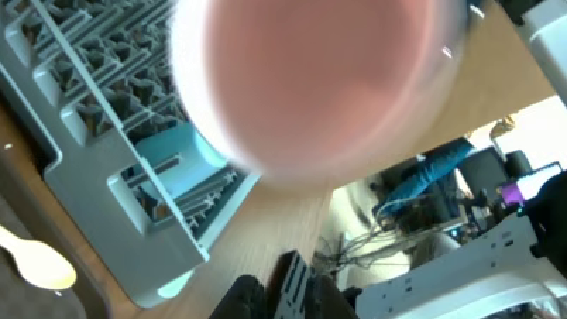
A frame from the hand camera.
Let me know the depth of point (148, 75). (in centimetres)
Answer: About 56.1 centimetres.
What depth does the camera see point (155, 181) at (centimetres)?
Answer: I'd estimate 39.5 centimetres.
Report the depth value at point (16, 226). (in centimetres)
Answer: It's about 37.6 centimetres away.
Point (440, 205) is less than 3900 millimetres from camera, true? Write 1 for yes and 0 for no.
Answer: 1
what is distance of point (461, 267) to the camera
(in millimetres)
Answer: Roughly 422 millimetres from the viewpoint.
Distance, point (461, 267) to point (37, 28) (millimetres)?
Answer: Best guess: 422 millimetres.
